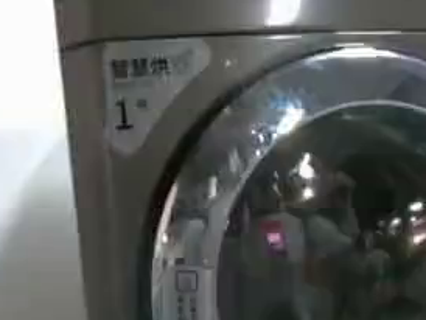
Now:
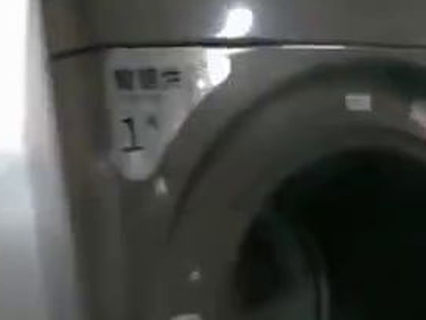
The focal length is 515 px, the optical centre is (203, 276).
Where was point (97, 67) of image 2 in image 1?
[98, 58]
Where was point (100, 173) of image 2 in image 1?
[100, 148]
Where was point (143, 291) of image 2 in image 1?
[131, 248]
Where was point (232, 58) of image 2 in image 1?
[215, 46]
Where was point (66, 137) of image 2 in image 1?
[74, 117]
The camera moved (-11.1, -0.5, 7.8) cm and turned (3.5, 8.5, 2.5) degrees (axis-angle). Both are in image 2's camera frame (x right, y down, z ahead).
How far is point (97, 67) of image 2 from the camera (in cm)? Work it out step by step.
In image 1: (98, 58)
Lens distortion: small
Without the rotation = (98, 58) rotated by (-3.5, -8.5, -2.5) degrees = (10, 92)
Disparity in x = 10 - 97 = -87 px
Pixels from centre = 10 - 203 = -193 px
Depth = (focal length × move right - pixels from centre × move ahead) / disparity = (515 × (-11.1) - (-193) × 7.8) / (-87) = (-5716.5 - (-1505.4)) / (-87) = -4211.1 / (-87) = 48.4 cm
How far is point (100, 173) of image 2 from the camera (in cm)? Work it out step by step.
In image 1: (100, 148)
Lens distortion: small
Without the rotation = (100, 148) rotated by (-3.5, -8.5, -2.5) degrees = (14, 183)
Disparity in x = 14 - 100 = -86 px
Pixels from centre = 14 - 203 = -189 px
Depth = (focal length × move right - pixels from centre × move ahead) / disparity = (515 × (-11.1) - (-189) × 7.8) / (-86) = (-5716.5 - (-1474.2)) / (-86) = -4242.3 / (-86) = 49.3 cm
